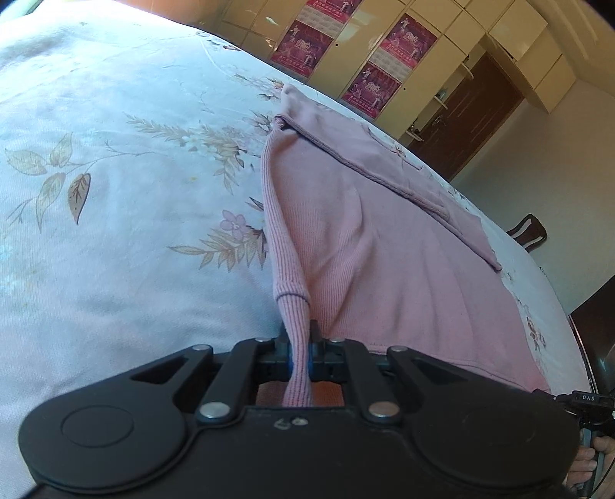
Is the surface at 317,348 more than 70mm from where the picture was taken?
Yes.

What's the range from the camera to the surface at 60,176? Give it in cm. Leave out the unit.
12.6

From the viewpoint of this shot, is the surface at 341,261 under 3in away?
No.

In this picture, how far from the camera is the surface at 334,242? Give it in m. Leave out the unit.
0.227

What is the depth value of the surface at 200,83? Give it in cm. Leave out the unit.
30.8

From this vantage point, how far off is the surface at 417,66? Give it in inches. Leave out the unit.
79.8

